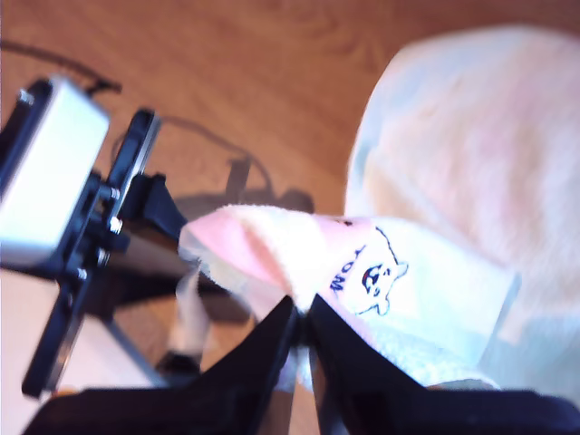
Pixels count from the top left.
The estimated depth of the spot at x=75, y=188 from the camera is 15.1 centimetres.
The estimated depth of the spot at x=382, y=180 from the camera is 30.9 centimetres.
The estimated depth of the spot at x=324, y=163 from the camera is 32.8 centimetres.
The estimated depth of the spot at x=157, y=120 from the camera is 26.4 centimetres.
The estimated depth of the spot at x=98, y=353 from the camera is 32.5 centimetres.
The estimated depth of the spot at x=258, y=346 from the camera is 9.3 centimetres.
